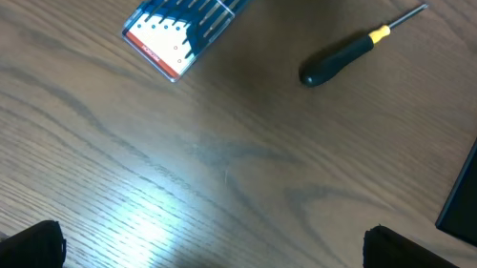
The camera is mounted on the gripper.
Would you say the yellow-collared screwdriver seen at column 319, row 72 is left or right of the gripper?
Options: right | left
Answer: right
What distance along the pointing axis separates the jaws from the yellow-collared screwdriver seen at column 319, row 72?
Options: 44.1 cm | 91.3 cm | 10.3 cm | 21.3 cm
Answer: 21.3 cm
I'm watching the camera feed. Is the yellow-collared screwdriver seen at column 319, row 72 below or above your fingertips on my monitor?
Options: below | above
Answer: above
